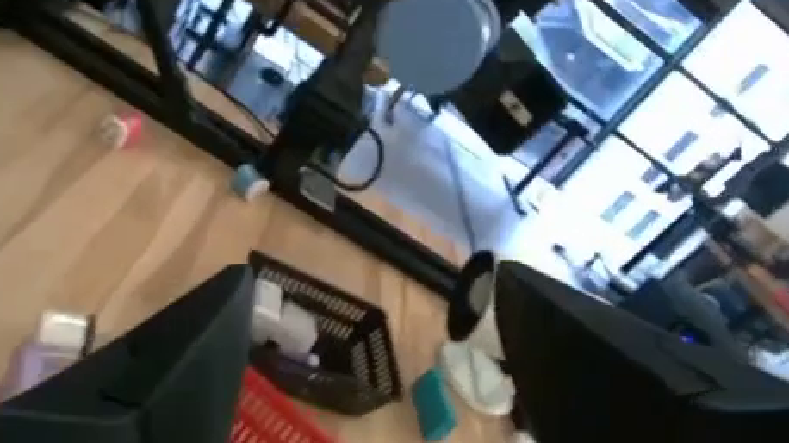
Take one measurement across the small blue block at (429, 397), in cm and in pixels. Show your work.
Physical span ≈ 6.3 cm
Edges: (422, 374), (443, 438)
Apparent span = √((443 - 422)² + (438 - 374)²) = 67 px
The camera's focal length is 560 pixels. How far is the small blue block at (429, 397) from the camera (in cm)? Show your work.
Distance = focal length · physical span / apparent span = 560 · 6.3 / 67 = 52.7 cm
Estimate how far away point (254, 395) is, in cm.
39.2
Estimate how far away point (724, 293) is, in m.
3.511
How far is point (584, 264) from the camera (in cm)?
390.9
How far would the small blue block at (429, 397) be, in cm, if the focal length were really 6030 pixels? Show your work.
Distance = focal length · physical span / apparent span = 6030 · 6.3 / 67 = 567.0 cm
